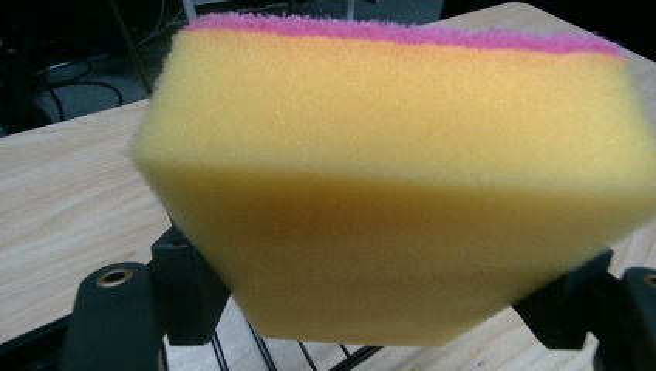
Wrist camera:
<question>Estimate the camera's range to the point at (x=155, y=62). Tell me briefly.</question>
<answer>152.4 cm or so.</answer>
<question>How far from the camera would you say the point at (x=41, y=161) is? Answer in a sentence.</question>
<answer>I'd estimate 28.6 cm.</answer>
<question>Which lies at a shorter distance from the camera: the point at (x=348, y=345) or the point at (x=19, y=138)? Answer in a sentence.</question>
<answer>That's the point at (x=348, y=345).</answer>
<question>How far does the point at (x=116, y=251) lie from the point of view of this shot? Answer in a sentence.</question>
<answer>I'd say 23.6 cm.</answer>
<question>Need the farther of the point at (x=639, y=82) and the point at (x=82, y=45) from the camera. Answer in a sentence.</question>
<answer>The point at (x=82, y=45) is further away.</answer>
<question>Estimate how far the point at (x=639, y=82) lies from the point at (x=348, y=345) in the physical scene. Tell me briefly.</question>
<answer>46.2 cm</answer>
